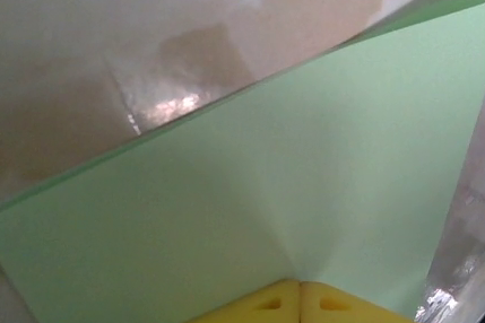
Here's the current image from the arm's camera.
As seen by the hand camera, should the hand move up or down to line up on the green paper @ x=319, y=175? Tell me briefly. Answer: The answer is up.
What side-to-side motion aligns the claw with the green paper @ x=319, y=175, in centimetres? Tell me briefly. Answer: Approximately 0.3cm right.
